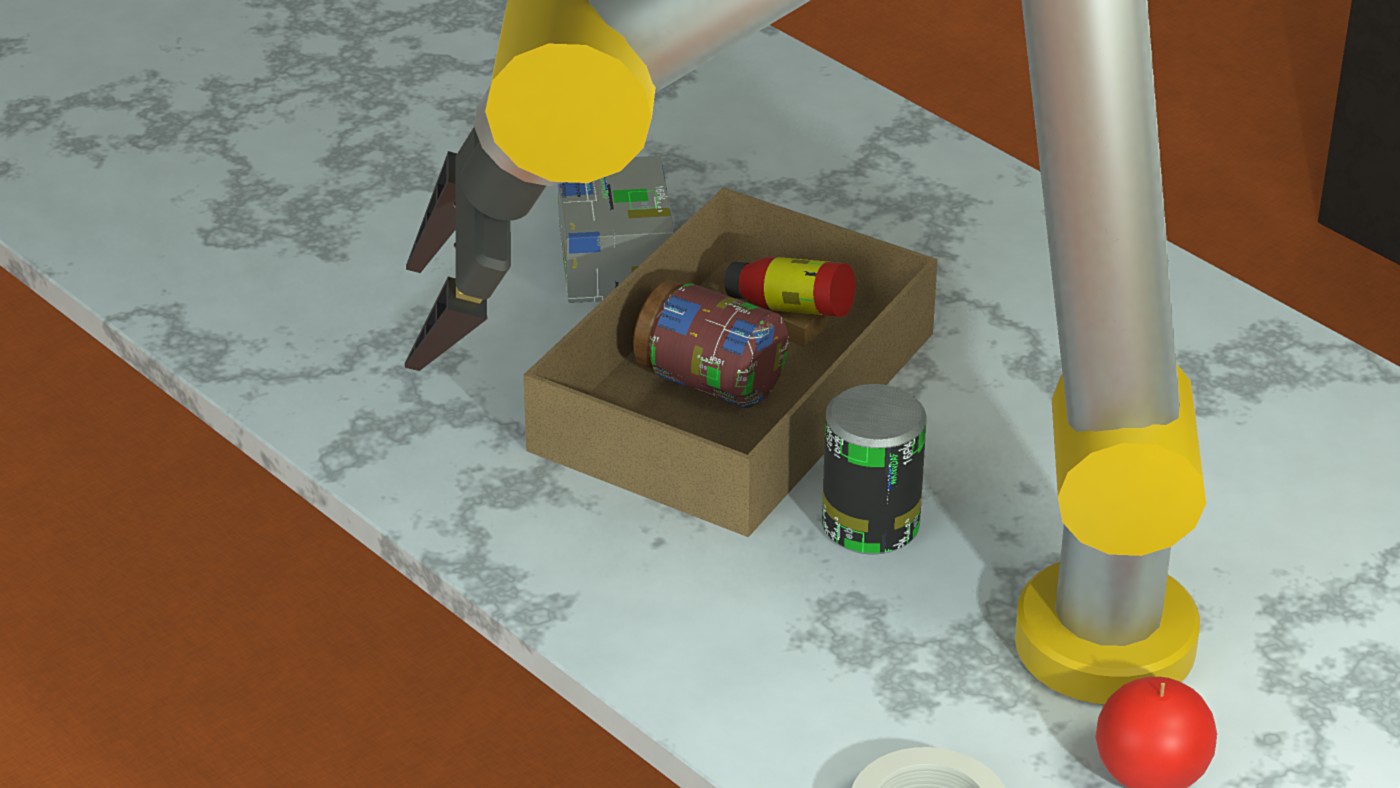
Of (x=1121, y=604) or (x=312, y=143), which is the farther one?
(x=312, y=143)

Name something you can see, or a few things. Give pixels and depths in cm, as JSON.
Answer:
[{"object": "bottle", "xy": [793, 285], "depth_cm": 244.3}, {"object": "box", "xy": [612, 227], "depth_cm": 250.4}]

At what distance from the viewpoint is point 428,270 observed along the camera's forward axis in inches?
101.12

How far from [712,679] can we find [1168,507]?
13.89 inches

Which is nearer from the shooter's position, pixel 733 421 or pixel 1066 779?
pixel 1066 779

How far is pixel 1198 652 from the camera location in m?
2.197

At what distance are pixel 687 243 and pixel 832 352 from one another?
0.150 meters

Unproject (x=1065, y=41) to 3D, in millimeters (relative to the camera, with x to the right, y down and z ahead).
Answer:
(222, -214, 1856)

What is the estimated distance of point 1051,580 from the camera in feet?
7.236

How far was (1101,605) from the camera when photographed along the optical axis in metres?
2.130

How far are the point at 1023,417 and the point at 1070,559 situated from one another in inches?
11.81

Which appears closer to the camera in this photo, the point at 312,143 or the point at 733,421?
the point at 733,421

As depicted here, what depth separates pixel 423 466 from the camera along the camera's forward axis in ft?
7.748

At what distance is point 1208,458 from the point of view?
7.785ft

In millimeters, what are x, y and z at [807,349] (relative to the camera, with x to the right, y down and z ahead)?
(87, -36, 2478)

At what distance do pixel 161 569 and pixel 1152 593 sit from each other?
1.517 m

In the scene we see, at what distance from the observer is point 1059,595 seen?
2.166m

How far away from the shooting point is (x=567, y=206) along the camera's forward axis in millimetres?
2528
